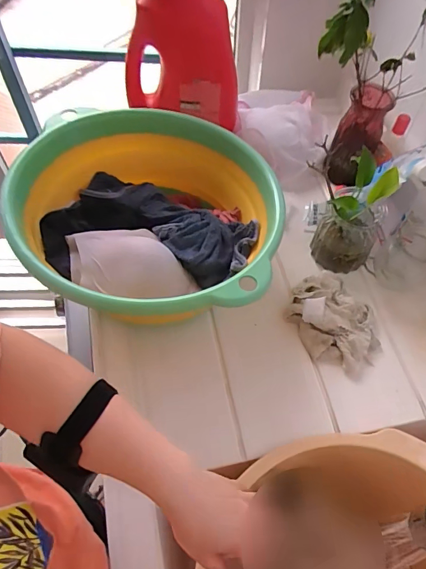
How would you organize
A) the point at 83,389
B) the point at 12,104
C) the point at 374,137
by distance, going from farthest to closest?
the point at 12,104 → the point at 374,137 → the point at 83,389

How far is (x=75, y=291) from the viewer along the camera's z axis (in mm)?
447

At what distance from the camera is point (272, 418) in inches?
20.28

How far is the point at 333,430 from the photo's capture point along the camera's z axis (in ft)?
1.615

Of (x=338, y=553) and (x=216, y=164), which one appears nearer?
(x=338, y=553)

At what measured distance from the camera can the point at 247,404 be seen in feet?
1.743

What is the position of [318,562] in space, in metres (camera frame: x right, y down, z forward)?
(0.132, 0.349, 0.437)

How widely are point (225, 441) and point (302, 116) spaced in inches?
25.74

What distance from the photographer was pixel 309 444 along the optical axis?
0.479 m

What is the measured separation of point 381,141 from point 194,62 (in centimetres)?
36.5

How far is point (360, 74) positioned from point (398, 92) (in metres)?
0.071

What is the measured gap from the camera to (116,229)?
0.589m

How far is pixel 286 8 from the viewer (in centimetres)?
105.7

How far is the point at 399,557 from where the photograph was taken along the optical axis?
426mm

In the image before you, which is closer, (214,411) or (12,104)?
(214,411)

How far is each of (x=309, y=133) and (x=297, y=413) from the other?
56.0cm

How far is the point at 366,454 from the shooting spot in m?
0.481

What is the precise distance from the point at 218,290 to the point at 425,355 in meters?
0.365

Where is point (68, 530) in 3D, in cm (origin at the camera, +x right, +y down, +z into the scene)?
(-15.0, 25.4, 37.5)

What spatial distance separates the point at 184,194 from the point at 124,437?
47.1 cm

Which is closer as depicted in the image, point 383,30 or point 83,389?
point 83,389

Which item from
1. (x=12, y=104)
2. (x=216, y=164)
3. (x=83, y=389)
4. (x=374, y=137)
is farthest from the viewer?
(x=12, y=104)

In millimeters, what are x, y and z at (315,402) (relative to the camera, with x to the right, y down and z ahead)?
(143, 166, 523)
